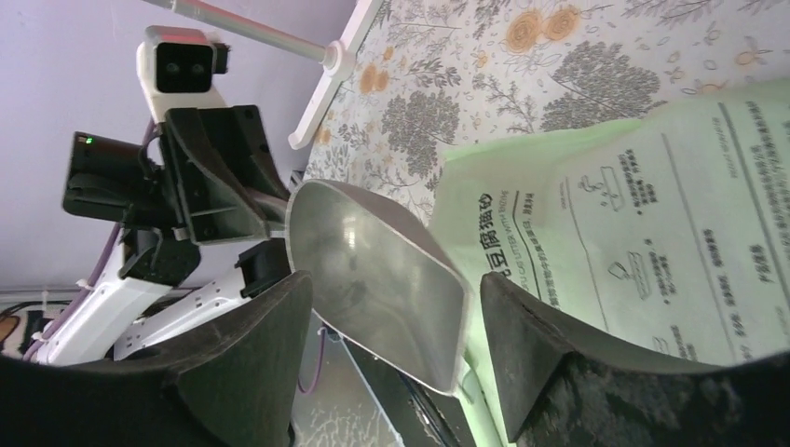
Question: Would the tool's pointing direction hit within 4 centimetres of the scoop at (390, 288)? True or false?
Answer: false

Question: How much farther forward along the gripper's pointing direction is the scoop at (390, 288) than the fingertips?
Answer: approximately 3.0 centimetres

